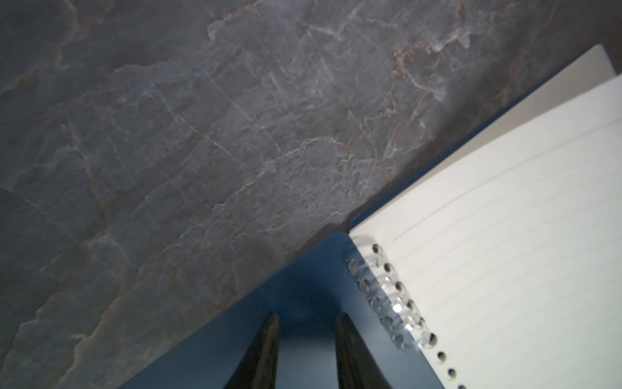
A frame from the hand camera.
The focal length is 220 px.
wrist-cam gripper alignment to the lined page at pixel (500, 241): 9.2 cm to the right and 2.3 cm up
